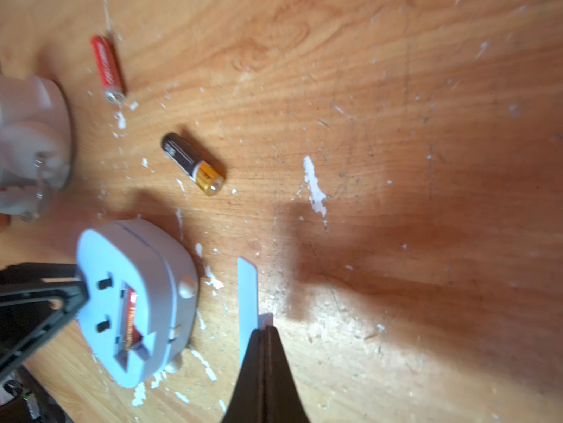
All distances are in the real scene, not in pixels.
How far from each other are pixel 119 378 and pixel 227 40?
0.208 m

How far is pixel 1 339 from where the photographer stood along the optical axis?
14.7 centimetres

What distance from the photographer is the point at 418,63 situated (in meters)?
0.094

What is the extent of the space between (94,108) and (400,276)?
0.881 feet

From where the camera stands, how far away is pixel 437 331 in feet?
0.332

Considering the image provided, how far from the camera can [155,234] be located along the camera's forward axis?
16.0 centimetres

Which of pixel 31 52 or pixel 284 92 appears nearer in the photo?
pixel 284 92

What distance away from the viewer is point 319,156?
115mm

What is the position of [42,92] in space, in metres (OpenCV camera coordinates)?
(-0.233, -0.107, 0.212)

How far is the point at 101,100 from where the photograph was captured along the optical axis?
0.197 metres

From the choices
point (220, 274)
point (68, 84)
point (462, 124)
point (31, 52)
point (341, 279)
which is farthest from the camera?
point (31, 52)

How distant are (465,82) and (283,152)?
75 mm

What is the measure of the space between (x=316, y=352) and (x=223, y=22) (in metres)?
0.177

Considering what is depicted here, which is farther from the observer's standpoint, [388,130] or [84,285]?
[84,285]

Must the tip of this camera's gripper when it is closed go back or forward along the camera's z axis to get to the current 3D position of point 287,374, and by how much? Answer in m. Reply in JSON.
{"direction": "back", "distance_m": 0.024}

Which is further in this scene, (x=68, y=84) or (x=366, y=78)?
(x=68, y=84)

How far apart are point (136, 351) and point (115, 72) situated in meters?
0.190

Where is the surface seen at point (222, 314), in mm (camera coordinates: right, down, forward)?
(-40, 64, 156)

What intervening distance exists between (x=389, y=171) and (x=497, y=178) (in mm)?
34

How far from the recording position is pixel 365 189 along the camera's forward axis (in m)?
0.107

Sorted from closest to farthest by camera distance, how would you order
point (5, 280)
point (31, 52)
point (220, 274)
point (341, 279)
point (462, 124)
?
point (462, 124), point (341, 279), point (220, 274), point (5, 280), point (31, 52)

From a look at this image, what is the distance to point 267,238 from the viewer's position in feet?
0.437

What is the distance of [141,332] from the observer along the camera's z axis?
134mm

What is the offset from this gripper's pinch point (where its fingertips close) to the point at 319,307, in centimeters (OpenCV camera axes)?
(2.5, -0.3, 2.7)

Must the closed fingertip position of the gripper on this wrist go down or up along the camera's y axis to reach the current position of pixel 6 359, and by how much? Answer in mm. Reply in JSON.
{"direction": "down", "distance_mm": 40}

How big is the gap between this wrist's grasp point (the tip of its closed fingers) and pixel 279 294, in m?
0.038

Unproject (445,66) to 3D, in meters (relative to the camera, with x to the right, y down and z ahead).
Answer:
(0.060, -0.050, 0.090)
